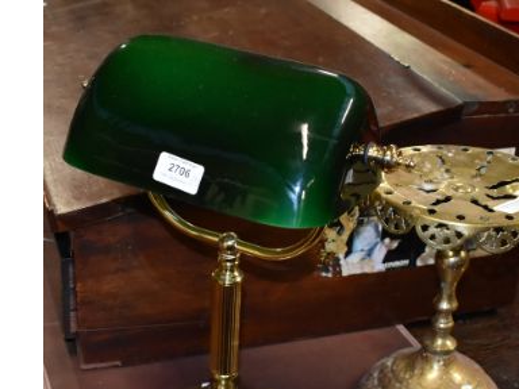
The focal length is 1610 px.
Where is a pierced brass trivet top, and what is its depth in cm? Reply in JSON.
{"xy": [469, 197], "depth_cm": 145.6}
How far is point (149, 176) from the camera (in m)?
1.290
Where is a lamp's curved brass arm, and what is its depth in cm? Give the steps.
Position in the image: (239, 243)
Edge pixels: (152, 203), (304, 251)
Size in the image = sqrt((304 - 152)**2 + (251 - 203)**2) = 159 px
Real size ~ 14.0 cm
Distance = focal length * real size / size in the image = 1610 * 14.0 / 159 = 141.8 cm
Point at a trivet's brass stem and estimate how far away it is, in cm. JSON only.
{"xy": [434, 378], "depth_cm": 156.5}
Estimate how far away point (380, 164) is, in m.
1.307
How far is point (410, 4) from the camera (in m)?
2.034
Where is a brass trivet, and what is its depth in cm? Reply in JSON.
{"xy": [454, 227], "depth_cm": 140.4}
